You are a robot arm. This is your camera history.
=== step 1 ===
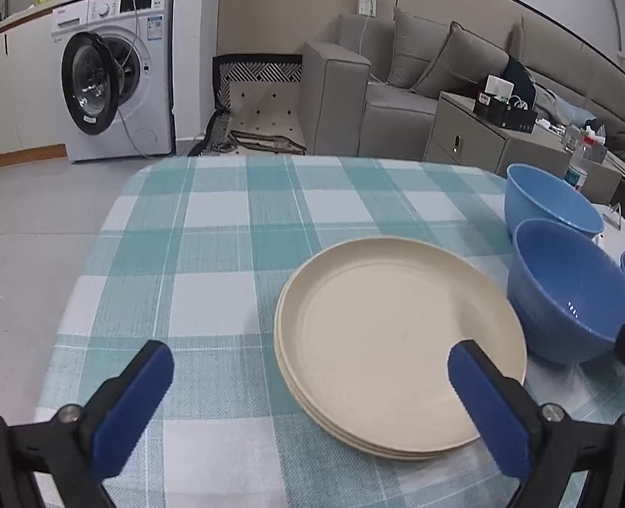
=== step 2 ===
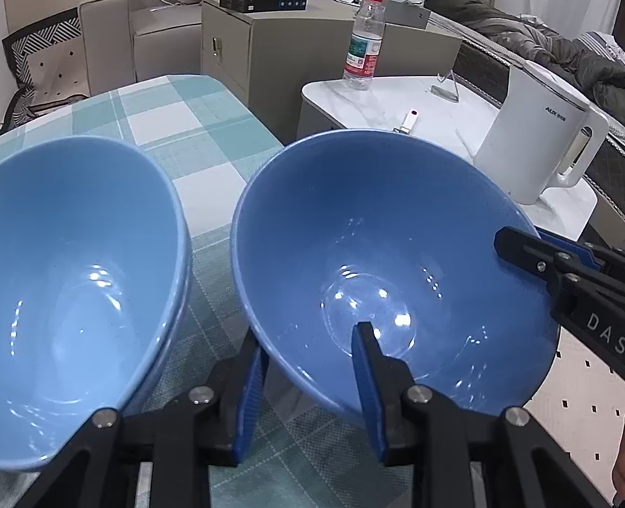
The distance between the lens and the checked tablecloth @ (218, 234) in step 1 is 35.1 centimeters.
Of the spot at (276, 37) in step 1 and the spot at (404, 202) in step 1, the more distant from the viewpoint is the spot at (276, 37) in step 1.
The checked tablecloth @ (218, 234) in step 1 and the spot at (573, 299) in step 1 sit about 40.9 centimeters from each other.
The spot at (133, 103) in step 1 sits 123.5 centimeters from the camera.
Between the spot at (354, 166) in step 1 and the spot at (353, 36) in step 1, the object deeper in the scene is the spot at (353, 36) in step 1.
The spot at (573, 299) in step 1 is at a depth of 28.0 centimeters.
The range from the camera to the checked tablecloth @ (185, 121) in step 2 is 33.9 centimeters.
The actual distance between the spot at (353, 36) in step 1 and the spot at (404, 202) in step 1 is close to 159.1 centimeters.
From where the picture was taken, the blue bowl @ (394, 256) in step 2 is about 21.5 centimeters away.
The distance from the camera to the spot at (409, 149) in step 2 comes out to 19.2 centimeters.
